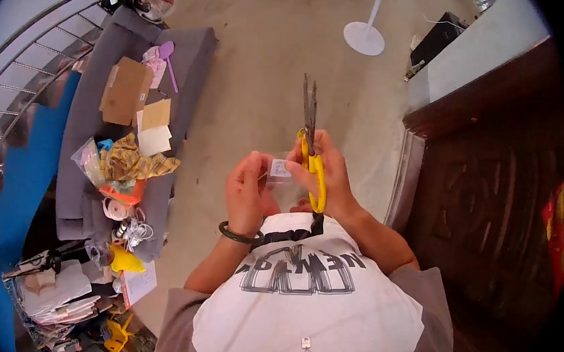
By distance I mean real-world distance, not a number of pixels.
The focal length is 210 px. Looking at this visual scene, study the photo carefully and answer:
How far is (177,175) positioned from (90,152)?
2.319 feet

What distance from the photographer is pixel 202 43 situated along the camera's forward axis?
1.18 meters

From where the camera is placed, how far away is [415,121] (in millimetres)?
1338

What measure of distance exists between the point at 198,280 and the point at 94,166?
1.32 meters

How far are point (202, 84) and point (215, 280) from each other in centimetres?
145.7

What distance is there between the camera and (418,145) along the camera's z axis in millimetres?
1406

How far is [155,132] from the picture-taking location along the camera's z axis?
1.16 m

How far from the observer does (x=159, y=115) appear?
1144mm

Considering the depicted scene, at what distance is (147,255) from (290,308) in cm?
152.0

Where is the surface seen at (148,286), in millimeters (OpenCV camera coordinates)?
(-1229, 1046, 1430)

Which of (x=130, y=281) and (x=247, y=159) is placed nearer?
(x=247, y=159)

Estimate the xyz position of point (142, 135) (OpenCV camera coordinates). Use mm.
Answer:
(-958, -282, 1176)

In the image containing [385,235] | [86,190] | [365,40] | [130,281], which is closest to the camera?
[385,235]

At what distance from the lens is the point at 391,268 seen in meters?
0.30

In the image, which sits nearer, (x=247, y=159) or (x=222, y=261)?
(x=247, y=159)

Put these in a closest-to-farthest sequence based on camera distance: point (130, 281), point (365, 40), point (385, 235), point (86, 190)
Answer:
1. point (385, 235)
2. point (86, 190)
3. point (130, 281)
4. point (365, 40)

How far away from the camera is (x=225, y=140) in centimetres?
143.0

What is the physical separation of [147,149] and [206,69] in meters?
0.73

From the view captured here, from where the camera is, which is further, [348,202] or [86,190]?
[86,190]

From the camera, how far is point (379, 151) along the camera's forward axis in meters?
1.44

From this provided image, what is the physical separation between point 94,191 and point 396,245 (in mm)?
1632

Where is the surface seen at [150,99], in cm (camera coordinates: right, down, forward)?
(-91.1, -54.1, 116.2)

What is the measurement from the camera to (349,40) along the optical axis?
144.1cm
